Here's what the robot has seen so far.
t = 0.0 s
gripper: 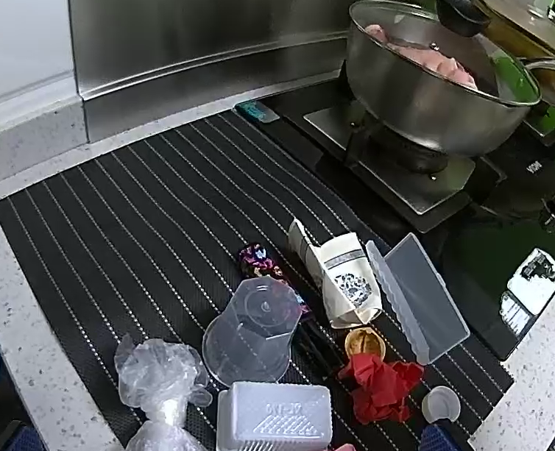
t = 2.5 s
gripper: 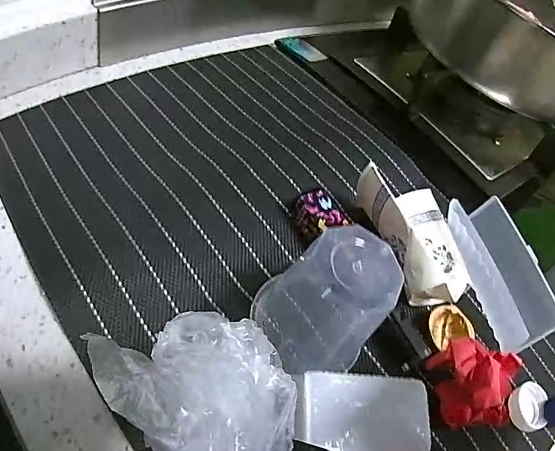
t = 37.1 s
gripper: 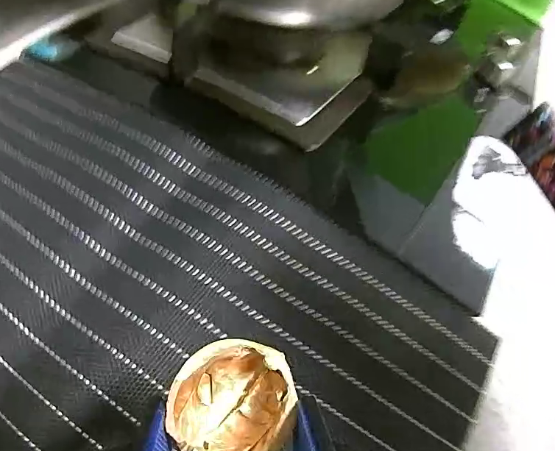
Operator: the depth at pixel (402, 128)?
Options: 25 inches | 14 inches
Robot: 14 inches
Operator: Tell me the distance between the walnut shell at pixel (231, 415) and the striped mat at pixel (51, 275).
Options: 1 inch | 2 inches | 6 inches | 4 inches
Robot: 6 inches
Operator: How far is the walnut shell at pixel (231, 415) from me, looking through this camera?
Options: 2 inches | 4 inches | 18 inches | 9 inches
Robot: 4 inches
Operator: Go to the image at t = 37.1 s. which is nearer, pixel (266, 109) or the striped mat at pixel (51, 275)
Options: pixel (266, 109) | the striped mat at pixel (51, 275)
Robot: the striped mat at pixel (51, 275)
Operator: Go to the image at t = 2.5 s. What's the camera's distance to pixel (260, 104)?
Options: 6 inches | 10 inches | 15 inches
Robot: 15 inches
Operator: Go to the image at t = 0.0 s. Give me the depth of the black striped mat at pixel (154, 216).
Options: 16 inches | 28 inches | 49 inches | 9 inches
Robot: 16 inches
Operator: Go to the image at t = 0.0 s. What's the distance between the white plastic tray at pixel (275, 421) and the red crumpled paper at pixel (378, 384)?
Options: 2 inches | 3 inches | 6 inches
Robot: 3 inches
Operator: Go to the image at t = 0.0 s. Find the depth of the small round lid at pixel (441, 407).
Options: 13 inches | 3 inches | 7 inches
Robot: 13 inches
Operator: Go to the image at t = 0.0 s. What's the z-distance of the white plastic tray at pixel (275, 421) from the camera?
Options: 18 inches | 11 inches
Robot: 11 inches
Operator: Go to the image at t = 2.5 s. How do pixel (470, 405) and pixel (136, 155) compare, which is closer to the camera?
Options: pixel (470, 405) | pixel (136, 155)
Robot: pixel (470, 405)
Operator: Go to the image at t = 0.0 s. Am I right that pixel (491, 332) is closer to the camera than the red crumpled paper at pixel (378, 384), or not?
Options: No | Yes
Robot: No
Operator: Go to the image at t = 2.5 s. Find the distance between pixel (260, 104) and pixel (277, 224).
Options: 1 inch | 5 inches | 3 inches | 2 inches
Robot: 5 inches
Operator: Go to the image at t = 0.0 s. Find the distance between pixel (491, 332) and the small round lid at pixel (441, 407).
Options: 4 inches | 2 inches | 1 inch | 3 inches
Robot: 4 inches
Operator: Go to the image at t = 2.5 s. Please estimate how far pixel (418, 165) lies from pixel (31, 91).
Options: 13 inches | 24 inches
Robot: 13 inches
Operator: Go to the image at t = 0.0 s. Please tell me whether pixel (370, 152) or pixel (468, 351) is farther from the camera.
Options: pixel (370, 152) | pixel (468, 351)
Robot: pixel (370, 152)
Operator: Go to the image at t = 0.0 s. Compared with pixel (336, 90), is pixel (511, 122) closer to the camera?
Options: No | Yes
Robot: Yes
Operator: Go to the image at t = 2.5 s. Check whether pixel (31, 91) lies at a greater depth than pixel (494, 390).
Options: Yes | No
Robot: Yes
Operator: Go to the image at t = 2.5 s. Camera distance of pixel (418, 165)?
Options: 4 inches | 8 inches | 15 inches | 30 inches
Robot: 15 inches
